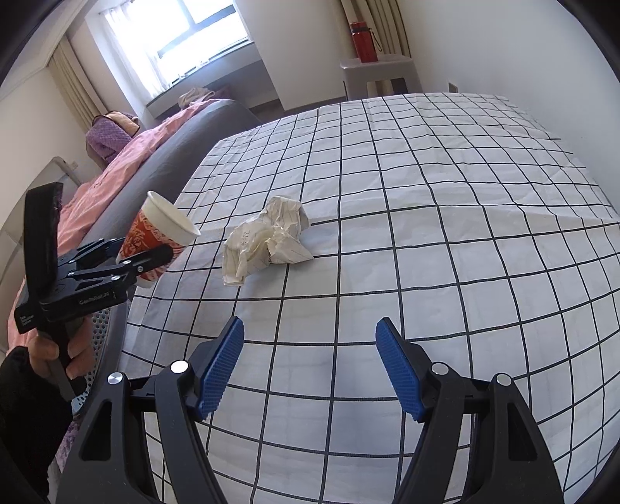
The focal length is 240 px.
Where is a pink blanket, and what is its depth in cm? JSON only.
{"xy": [134, 152], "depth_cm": 64.4}
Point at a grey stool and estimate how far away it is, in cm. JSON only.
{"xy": [390, 67], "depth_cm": 60.3}
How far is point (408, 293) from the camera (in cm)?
16.3
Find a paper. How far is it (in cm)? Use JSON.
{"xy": [267, 239], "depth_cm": 19.6}
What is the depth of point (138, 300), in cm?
25.1
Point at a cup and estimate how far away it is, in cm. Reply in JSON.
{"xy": [160, 223], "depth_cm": 17.8}
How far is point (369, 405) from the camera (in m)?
0.126
